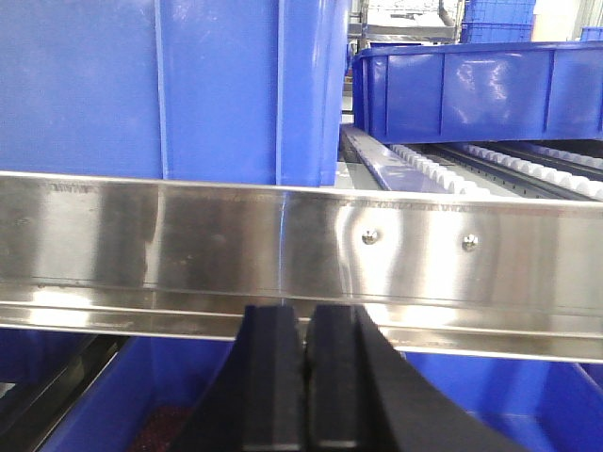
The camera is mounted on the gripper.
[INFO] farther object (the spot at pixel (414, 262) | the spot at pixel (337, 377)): the spot at pixel (414, 262)
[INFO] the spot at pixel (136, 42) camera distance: 26 centimetres
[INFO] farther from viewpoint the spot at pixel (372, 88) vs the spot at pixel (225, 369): the spot at pixel (372, 88)
